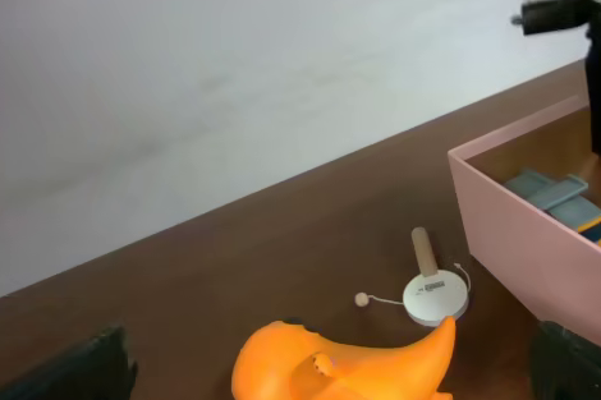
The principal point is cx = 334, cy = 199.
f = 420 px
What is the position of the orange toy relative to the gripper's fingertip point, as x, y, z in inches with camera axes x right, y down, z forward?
(0.6, 2.6, 4.8)
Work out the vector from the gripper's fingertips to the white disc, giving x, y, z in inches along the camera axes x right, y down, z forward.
(3.2, 1.6, 9.0)
